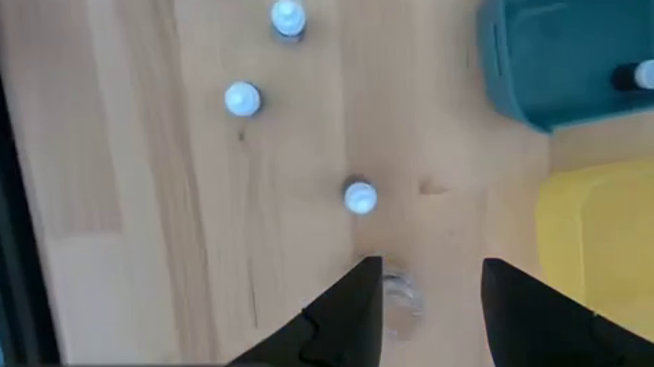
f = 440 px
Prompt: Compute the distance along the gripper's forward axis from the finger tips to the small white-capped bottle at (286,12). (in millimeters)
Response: ~150 millimeters

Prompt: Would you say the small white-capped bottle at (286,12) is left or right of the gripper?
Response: Left

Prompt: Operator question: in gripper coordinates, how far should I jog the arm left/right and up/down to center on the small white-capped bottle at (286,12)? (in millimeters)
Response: Left: 66 millimeters; up: 67 millimeters

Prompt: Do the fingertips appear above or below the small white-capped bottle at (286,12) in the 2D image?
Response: Below

